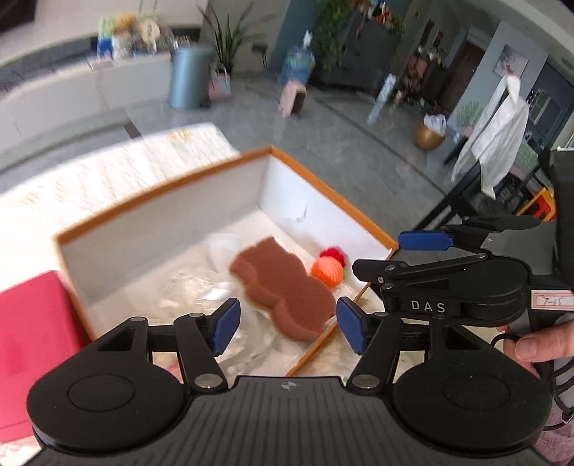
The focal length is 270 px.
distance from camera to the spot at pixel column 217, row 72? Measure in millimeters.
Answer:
1445
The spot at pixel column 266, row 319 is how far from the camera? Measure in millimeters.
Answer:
277
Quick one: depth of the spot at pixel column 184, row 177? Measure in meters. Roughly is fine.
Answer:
0.25
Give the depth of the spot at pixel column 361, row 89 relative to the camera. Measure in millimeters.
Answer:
2824
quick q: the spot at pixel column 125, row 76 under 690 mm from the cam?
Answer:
No.
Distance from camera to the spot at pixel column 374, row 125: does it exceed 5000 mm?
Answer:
No.
